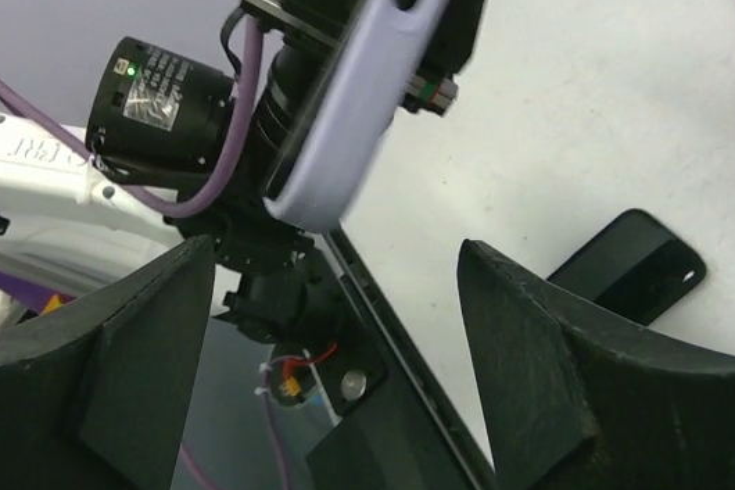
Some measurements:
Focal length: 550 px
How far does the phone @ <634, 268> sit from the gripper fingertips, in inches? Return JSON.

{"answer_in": 13.2}

